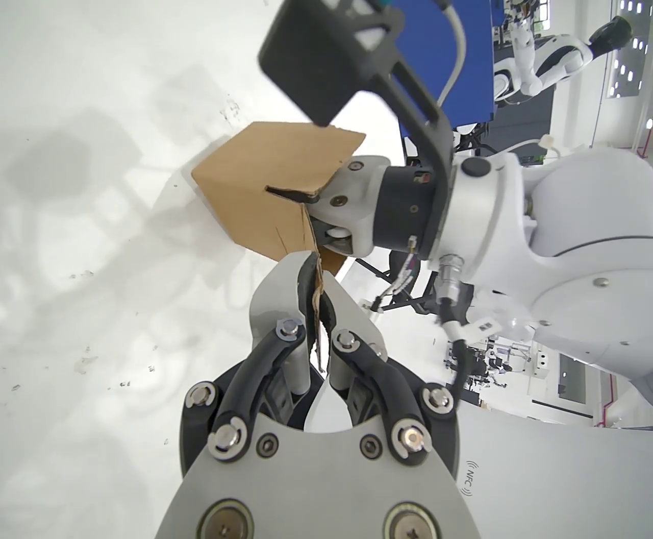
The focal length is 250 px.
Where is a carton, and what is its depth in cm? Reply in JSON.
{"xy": [260, 199], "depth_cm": 16.6}
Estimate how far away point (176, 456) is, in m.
0.228
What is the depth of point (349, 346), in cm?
8.4
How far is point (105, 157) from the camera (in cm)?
16.0
